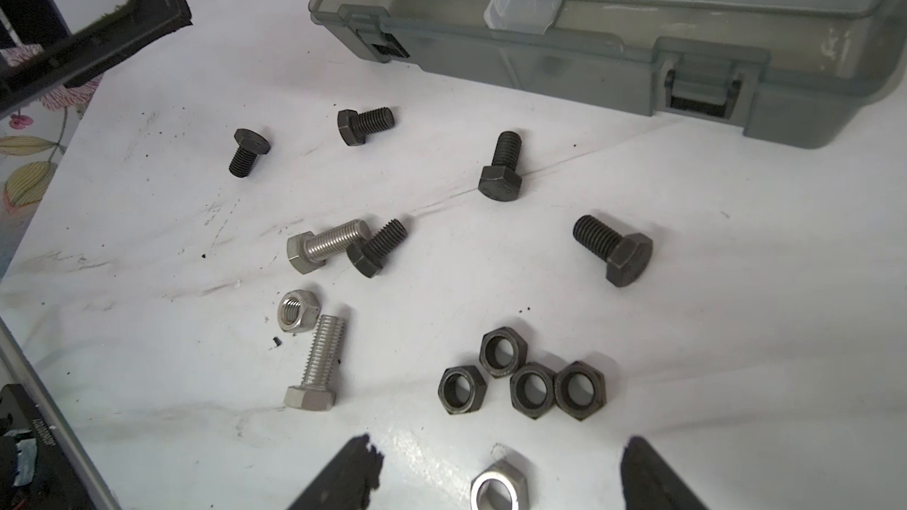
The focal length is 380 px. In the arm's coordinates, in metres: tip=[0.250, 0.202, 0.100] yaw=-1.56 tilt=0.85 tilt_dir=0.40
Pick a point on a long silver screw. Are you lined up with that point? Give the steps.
Long silver screw: pixel (310, 397)
Spot straight below the gripper: (565, 415)
Gap right in the picture ≈ -0.137 m
Gap up in the picture ≈ 0.005 m
Picture right, in the arm's axes = (cos(yaw), sin(yaw)) = (cos(-1.56), sin(-1.56)) = (0.011, -1.000)
Picture up, in the arm's axes = (-sin(yaw), cos(yaw)) = (1.000, 0.011)
Move = gap right · picture right + gap up · picture up = -0.137 · (0.011, -1.000) + 0.005 · (1.000, 0.011) = (0.003, 0.137) m
Target = tip + move = (0.250, 0.202) + (0.003, 0.137) = (0.253, 0.339) m
Distance to move = √(0.003² + 0.137²) = 0.137 m
Lined up (within 0.02 m)? 0.137 ≥ 0.02, so no
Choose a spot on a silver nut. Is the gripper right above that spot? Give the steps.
Silver nut: pixel (299, 306)
Spot straight below the gripper: (565, 415)
Gap right in the picture ≈ -0.171 m
Gap up in the picture ≈ 0.057 m
Picture right, in the arm's axes = (cos(yaw), sin(yaw)) = (cos(-1.56), sin(-1.56)) = (0.011, -1.000)
Picture up, in the arm's axes = (-sin(yaw), cos(yaw)) = (1.000, 0.011)
Move = gap right · picture right + gap up · picture up = -0.171 · (0.011, -1.000) + 0.057 · (1.000, 0.011) = (0.055, 0.172) m
Target = tip + move = (0.250, 0.202) + (0.055, 0.172) = (0.305, 0.374) m
Distance to move = √(0.055² + 0.172²) = 0.181 m
Lined up (within 0.02 m)? 0.181 ≥ 0.02, so no
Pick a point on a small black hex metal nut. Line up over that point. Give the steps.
Small black hex metal nut: pixel (459, 405)
Spot straight below the gripper: (565, 415)
Gap right in the picture ≈ -0.051 m
Gap up in the picture ≈ 0.004 m
Picture right, in the arm's axes = (cos(yaw), sin(yaw)) = (cos(-1.56), sin(-1.56)) = (0.011, -1.000)
Picture up, in the arm's axes = (-sin(yaw), cos(yaw)) = (1.000, 0.011)
Move = gap right · picture right + gap up · picture up = -0.051 · (0.011, -1.000) + 0.004 · (1.000, 0.011) = (0.003, 0.051) m
Target = tip + move = (0.250, 0.202) + (0.003, 0.051) = (0.253, 0.253) m
Distance to move = √(0.003² + 0.051²) = 0.051 m
Lined up before moving (within 0.02 m)? 0.051 ≥ 0.02, so no
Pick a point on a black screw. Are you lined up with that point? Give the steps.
Black screw: pixel (254, 146)
Spot straight below the gripper: (565, 415)
Gap right in the picture ≈ -0.233 m
Gap up in the picture ≈ 0.177 m
Picture right, in the arm's axes = (cos(yaw), sin(yaw)) = (cos(-1.56), sin(-1.56)) = (0.011, -1.000)
Picture up, in the arm's axes = (-sin(yaw), cos(yaw)) = (1.000, 0.011)
Move = gap right · picture right + gap up · picture up = -0.233 · (0.011, -1.000) + 0.177 · (1.000, 0.011) = (0.174, 0.235) m
Target = tip + move = (0.250, 0.202) + (0.174, 0.235) = (0.424, 0.437) m
Distance to move = √(0.174² + 0.235²) = 0.292 m
Lined up (within 0.02 m)? 0.292 ≥ 0.02, so no
